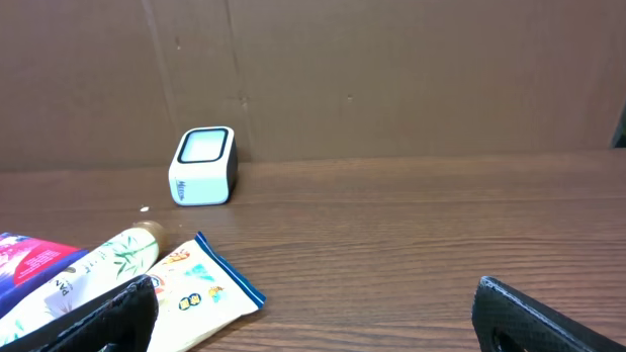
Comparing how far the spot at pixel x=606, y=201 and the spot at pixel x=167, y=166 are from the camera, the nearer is the spot at pixel x=606, y=201.
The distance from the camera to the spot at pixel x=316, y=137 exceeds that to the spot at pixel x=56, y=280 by 0.355 m.
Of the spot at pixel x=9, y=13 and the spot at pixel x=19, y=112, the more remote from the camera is the spot at pixel x=19, y=112.
